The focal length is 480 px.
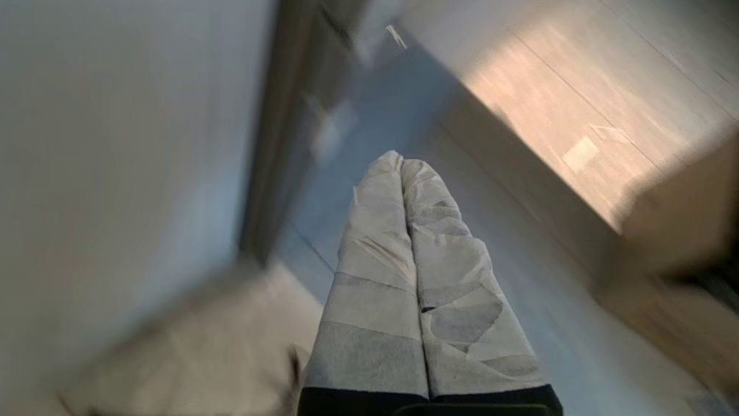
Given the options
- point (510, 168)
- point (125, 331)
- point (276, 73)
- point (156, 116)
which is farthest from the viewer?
point (510, 168)

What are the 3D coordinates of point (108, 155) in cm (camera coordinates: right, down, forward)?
(-22.8, -4.6, 40.8)

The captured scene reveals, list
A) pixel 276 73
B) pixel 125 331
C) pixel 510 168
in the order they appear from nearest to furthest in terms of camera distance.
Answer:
pixel 276 73
pixel 125 331
pixel 510 168

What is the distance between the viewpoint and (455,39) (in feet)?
2.661

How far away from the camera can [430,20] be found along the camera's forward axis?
0.623 meters

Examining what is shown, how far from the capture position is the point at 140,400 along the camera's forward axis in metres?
1.004

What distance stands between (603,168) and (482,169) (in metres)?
0.484

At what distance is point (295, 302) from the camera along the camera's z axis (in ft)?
3.869

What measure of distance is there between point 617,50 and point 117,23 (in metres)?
2.093

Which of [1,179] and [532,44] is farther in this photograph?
[532,44]

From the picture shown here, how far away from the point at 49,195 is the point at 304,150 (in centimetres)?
32.4

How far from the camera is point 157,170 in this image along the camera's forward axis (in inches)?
19.62

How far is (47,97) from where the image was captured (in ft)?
1.008

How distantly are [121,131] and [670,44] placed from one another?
2.350m

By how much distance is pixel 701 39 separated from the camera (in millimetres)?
2131

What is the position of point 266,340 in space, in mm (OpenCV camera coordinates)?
(-244, 315, 1125)

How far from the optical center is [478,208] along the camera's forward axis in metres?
1.449

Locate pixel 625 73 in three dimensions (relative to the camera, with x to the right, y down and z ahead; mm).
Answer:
(1025, -540, 1911)

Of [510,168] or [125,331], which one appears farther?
[510,168]

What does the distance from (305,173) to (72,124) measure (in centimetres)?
36.4

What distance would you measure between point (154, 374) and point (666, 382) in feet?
4.523

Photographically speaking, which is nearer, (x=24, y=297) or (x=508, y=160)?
(x=24, y=297)

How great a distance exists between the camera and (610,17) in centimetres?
203.1
